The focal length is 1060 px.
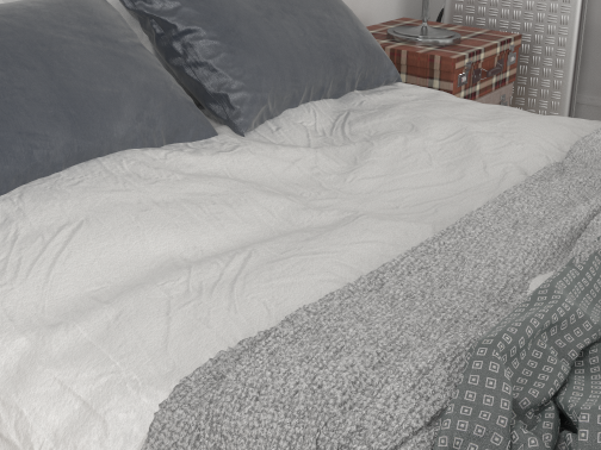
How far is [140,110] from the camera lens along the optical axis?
2164 mm

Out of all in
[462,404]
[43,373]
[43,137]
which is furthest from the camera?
[43,137]

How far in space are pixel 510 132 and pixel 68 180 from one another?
1.09 metres

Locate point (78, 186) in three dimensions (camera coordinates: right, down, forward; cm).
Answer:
(-40, -7, 194)

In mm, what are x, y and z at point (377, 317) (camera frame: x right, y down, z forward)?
(110, 130, 1509)

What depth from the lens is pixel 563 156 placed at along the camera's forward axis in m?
2.41

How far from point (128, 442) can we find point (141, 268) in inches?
15.3

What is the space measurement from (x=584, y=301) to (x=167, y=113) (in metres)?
1.02

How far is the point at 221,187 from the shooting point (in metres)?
2.08

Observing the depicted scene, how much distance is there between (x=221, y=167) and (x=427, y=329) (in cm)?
84

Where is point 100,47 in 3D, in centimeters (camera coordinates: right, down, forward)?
(-41, -37, 218)

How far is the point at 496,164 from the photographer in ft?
7.68

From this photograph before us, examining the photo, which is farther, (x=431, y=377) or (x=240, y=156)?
(x=240, y=156)

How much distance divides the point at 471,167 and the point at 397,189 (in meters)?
0.20

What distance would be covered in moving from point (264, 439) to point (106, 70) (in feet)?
3.52

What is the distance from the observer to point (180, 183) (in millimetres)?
2041

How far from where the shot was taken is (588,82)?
4555mm

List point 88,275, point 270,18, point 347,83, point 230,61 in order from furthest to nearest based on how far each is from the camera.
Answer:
point 347,83 → point 270,18 → point 230,61 → point 88,275

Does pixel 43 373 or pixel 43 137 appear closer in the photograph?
pixel 43 373

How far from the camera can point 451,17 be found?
14.6 ft

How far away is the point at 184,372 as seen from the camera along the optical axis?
1.49 meters

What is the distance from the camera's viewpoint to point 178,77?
2561mm

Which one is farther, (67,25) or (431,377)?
(67,25)
